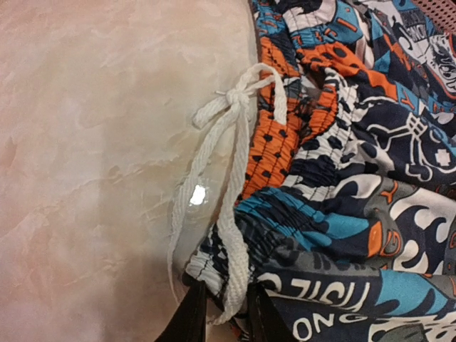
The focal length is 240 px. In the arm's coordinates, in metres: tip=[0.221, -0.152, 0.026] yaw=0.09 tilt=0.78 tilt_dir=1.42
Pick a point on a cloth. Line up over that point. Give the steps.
Cloth: at (350, 242)
Going straight down, the gripper lands at: (227, 293)
Error right in the picture ≈ 0.054 m
Error up in the picture ≈ 0.019 m
Picture right, in the arm's axes = (cos(yaw), sin(yaw)) = (cos(0.09), sin(0.09)) = (0.996, 0.090)
Picture up, in the arm's axes = (-sin(yaw), cos(yaw)) = (-0.090, 0.996)
Move = error right × picture right + error up × picture up = 0.054 × (0.996, 0.090) + 0.019 × (-0.090, 0.996) = (0.052, 0.024) m
Target = tip + move = (0.221, -0.152) + (0.052, 0.024) = (0.273, -0.128) m
Distance to move = √(0.052² + 0.024²) = 0.057 m
Lined up already (within 0.02 m)? 0.057 ≥ 0.02, so no
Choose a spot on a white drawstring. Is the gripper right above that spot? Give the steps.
White drawstring: at (235, 99)
Going straight down, the gripper lands at: (227, 293)
Error right in the picture ≈ 0.010 m
Error up in the picture ≈ 0.106 m
Picture right, in the arm's axes = (cos(yaw), sin(yaw)) = (cos(0.09), sin(0.09)) = (0.996, 0.090)
Picture up, in the arm's axes = (-sin(yaw), cos(yaw)) = (-0.090, 0.996)
Move = error right × picture right + error up × picture up = 0.010 × (0.996, 0.090) + 0.106 × (-0.090, 0.996) = (0.000, 0.106) m
Target = tip + move = (0.221, -0.152) + (0.000, 0.106) = (0.221, -0.046) m
Distance to move = √(0.000² + 0.106²) = 0.106 m
Lined up (within 0.02 m)? 0.106 ≥ 0.02, so no
